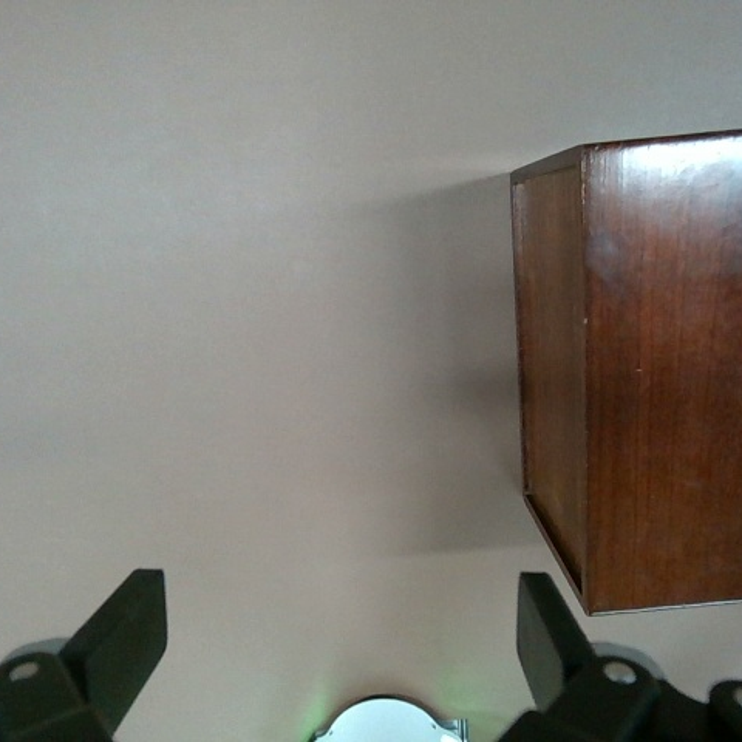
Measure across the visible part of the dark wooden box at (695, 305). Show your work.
Real size ≈ 34.4 cm
Opposite edges: (689, 136), (708, 600)
Size in pixels = √((708 − 689)² + (600 − 136)²) = 464 px
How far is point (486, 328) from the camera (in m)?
0.627
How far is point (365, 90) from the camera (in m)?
0.572
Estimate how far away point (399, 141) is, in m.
0.583
